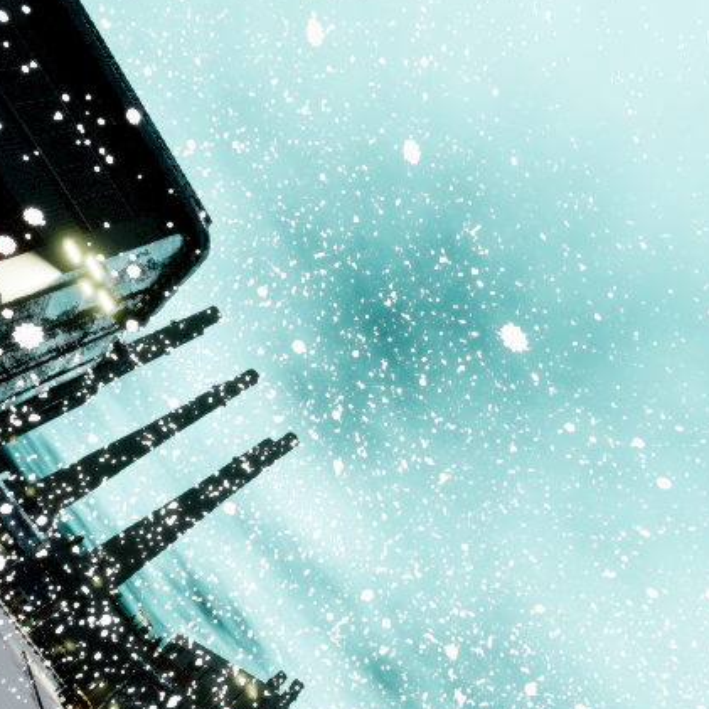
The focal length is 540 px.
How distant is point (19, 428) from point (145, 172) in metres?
35.8

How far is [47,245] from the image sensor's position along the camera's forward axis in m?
18.8

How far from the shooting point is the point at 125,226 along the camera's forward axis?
65.9ft

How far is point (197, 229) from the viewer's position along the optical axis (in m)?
20.4

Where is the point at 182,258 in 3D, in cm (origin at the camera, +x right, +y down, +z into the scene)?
(-636, -355, 2138)

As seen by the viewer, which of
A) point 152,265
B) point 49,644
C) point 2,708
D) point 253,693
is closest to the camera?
point 152,265

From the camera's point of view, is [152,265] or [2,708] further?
[2,708]

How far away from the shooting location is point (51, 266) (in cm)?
1853

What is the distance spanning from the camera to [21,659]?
172 feet

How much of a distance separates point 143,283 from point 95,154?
773 cm

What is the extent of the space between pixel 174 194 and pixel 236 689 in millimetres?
37154

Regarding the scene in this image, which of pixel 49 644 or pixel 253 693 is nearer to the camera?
pixel 253 693

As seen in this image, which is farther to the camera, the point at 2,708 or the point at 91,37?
the point at 2,708

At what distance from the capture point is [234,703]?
38926mm

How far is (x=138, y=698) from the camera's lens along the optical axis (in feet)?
158

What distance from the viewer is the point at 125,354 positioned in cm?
3959

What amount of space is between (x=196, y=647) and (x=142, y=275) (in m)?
40.2

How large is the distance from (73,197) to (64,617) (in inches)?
3062

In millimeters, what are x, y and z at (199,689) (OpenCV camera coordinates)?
(-12345, 27275, 43819)

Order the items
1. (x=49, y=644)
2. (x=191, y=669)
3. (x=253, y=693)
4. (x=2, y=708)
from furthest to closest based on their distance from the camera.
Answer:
1. (x=49, y=644)
2. (x=191, y=669)
3. (x=253, y=693)
4. (x=2, y=708)

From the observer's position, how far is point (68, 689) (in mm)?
55584

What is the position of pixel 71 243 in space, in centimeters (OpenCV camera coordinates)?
(-870, -339, 1801)

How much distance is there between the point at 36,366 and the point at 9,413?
561 cm
